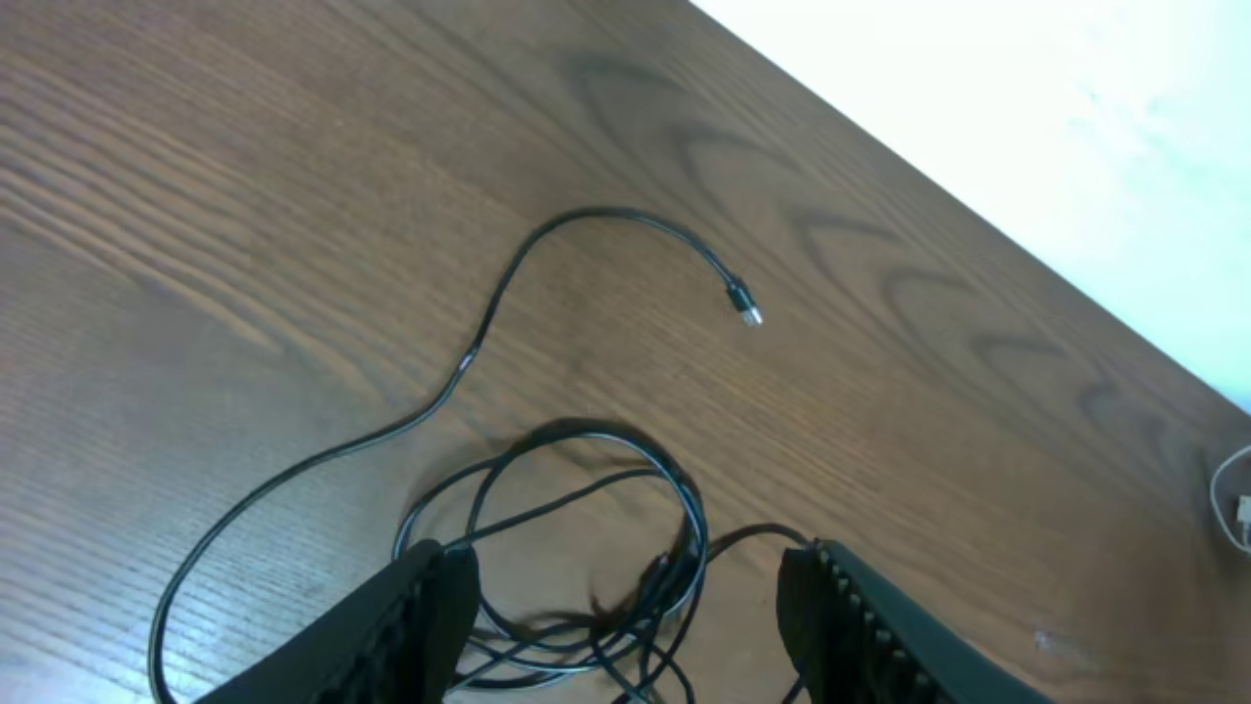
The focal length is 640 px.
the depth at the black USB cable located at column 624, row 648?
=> approximately 0.404 m
